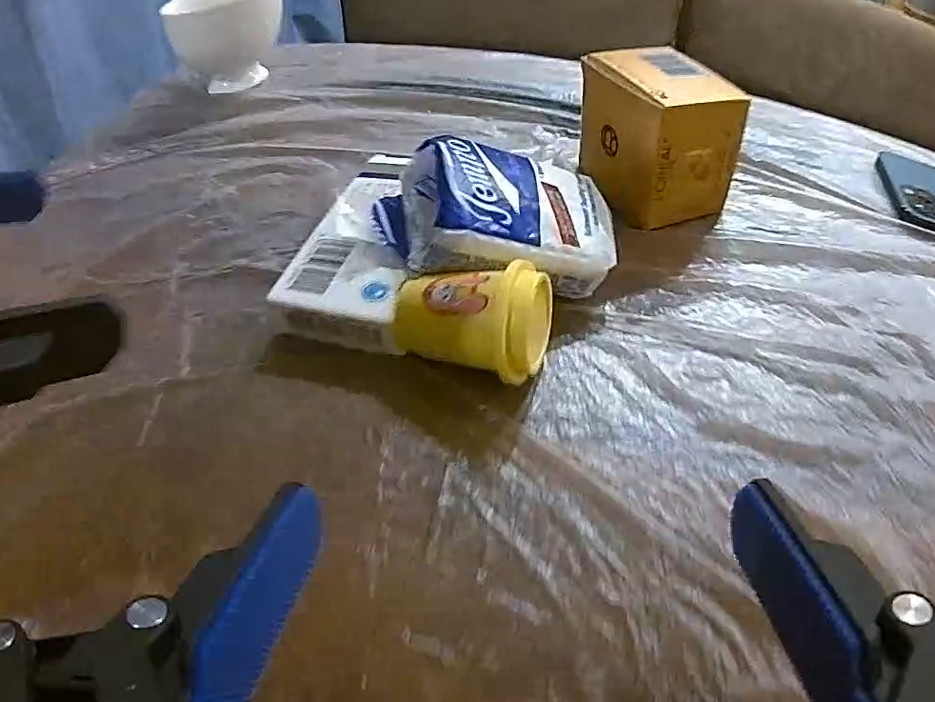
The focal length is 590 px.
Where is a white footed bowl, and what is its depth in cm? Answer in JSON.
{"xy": [227, 18], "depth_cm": 27.8}
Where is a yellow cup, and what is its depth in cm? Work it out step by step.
Location: (474, 318)
Endpoints: (397, 295), (550, 331)
Span in pixels = sqrt((550 - 397)^2 + (331 - 295)^2) = 157 px
Physical span ≈ 4.6 cm
Distance from the camera = focal length * physical span / span in pixels = 590 * 4.6 / 157 = 17.3 cm
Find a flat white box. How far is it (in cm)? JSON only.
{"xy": [331, 280], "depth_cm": 17.6}
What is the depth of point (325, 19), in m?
1.31
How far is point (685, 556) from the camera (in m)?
0.14
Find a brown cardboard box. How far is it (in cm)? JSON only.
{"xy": [660, 147], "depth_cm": 19.6}
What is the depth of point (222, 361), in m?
0.17
